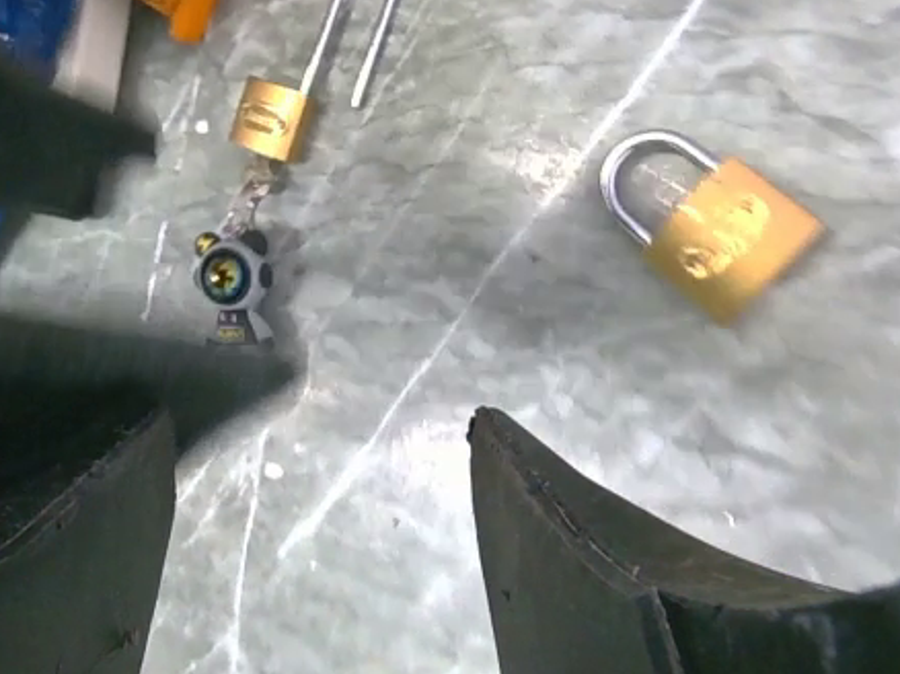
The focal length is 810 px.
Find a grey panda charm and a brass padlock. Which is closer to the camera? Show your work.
Grey panda charm: pixel (233, 272), depth ≈ 29.8 cm
Brass padlock: pixel (734, 235), depth ≈ 21.6 cm
Compare the depths: 21.6 < 29.8
Closer to the camera: brass padlock
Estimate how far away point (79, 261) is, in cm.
37.4
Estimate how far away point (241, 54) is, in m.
0.322
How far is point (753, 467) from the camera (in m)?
0.224
